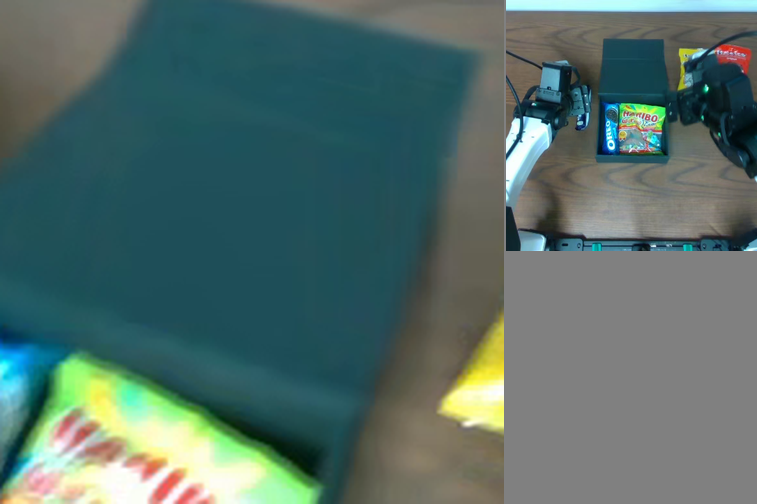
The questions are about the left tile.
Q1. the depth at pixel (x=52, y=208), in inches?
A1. 15.1

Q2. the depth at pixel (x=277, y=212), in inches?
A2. 15.6

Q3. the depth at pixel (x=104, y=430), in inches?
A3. 14.6

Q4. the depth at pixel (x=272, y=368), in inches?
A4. 12.6

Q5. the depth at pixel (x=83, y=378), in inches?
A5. 15.0

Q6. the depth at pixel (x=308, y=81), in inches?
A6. 18.5

